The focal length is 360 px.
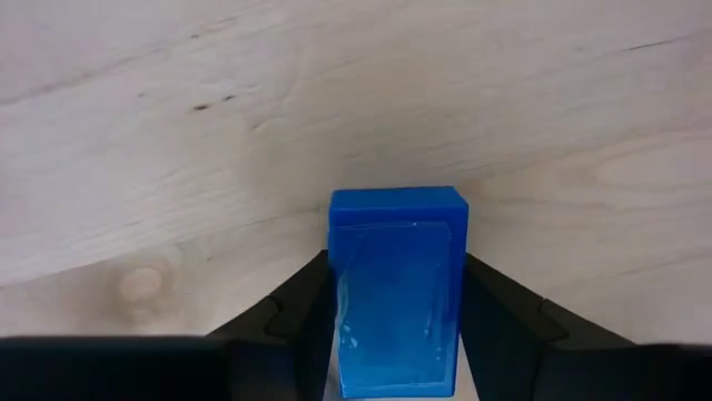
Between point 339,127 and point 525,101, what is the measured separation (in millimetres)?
48

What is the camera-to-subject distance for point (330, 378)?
11.3 centimetres

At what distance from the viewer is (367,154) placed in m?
0.095

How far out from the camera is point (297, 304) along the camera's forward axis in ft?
0.232

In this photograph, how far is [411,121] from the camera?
0.305 ft

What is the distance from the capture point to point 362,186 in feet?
0.322

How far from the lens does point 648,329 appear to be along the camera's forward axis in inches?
4.60

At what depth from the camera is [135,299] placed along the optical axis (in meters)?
0.108

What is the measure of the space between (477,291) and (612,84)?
63 mm

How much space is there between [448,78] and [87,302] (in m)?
0.123

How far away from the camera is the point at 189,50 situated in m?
0.086

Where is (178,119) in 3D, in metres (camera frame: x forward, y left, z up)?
(0.091, 0.046, 0.021)

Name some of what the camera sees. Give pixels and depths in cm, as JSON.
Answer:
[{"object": "blue block", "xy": [397, 291], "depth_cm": 9.0}]

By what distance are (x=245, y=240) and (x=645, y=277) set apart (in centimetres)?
12.2

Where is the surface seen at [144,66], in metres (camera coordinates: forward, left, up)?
(0.087, 0.052, 0.033)
